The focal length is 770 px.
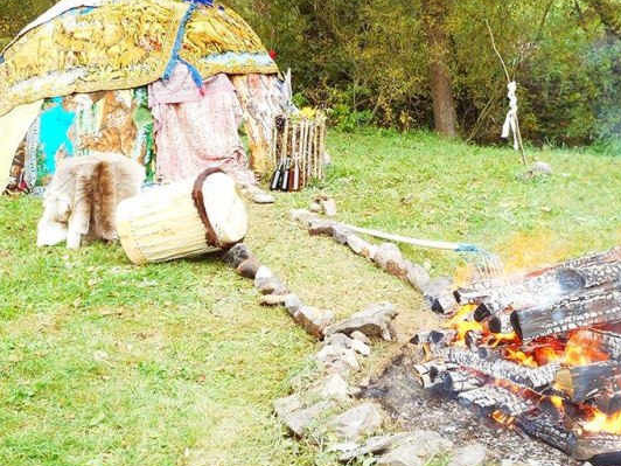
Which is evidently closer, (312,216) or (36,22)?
(312,216)

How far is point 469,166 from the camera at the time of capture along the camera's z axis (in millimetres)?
11140

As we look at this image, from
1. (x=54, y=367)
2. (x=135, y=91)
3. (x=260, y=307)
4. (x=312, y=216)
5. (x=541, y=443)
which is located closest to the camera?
(x=541, y=443)

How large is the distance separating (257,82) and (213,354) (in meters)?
6.84

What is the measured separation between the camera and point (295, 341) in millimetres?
5021

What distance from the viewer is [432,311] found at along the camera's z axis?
215 inches

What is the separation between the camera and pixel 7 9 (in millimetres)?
14612

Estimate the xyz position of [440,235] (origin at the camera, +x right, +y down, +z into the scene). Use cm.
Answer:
(128, 2, 744)

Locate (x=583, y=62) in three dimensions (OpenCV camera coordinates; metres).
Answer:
(5.62, -3.52, 15.46)

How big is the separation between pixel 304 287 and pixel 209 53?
5382 mm

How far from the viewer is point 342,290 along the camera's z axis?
601 cm

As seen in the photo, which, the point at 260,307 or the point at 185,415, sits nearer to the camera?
the point at 185,415

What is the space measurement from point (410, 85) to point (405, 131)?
35.8 inches

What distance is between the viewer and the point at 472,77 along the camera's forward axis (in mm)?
15339

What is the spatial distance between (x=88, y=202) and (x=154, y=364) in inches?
118

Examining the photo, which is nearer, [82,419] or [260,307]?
[82,419]

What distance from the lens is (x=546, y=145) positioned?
14546mm

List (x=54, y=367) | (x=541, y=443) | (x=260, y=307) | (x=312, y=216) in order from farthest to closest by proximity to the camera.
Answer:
(x=312, y=216)
(x=260, y=307)
(x=54, y=367)
(x=541, y=443)

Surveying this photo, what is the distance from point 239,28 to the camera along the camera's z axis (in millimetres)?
11331

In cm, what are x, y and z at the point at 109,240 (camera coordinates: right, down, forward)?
(-187, 6, 727)

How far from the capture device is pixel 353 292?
595cm

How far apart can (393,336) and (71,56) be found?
719cm

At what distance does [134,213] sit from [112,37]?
4.58 meters
